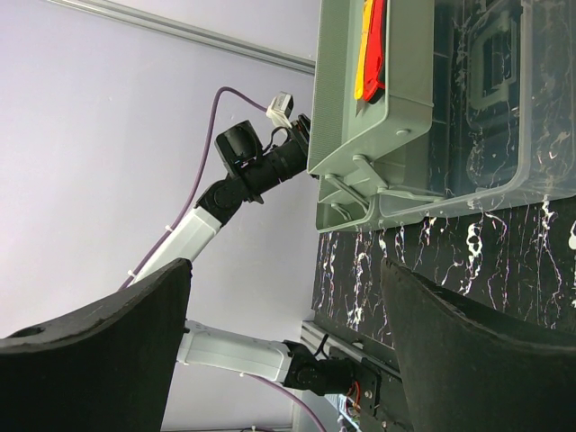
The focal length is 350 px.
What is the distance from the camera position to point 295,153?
57.4 cm

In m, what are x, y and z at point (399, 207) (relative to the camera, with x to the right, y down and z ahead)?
(0.140, -0.016, 0.457)

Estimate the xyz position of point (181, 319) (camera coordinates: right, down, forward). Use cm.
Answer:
(-4.1, 3.8, 13.2)

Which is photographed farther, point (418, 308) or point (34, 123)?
point (34, 123)

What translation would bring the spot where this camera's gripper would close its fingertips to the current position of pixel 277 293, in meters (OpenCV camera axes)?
(-0.036, 0.184, 0.824)

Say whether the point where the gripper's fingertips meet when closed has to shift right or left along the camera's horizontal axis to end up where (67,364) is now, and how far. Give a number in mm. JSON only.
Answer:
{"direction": "left", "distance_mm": 39}

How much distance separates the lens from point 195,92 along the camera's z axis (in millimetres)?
934

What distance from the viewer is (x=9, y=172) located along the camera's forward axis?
797mm

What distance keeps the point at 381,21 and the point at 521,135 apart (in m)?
0.169

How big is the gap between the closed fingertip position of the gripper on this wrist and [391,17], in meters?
0.242

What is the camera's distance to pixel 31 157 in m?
0.813

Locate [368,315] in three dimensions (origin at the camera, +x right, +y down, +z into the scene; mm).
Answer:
(147, 182, 672)

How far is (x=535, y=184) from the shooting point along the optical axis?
31.4 cm

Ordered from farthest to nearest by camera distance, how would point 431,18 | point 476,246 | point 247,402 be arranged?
1. point 247,402
2. point 476,246
3. point 431,18

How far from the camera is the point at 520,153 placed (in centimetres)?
28.7

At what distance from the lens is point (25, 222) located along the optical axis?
0.803 m

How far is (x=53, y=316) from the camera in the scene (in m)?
0.812

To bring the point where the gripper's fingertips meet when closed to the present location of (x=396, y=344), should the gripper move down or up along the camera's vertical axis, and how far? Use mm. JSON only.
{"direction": "down", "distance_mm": 25}

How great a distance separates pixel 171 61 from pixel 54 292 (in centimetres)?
64.1

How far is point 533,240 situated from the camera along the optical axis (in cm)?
37.8

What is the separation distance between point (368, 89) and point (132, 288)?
11.86 inches

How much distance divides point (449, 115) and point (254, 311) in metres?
0.677

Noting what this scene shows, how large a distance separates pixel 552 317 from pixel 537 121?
213 millimetres

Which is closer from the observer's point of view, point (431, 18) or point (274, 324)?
point (431, 18)

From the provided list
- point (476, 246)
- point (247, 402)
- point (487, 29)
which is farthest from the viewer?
point (247, 402)

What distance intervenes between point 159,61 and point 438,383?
100.9 centimetres

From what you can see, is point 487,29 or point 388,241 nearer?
point 487,29
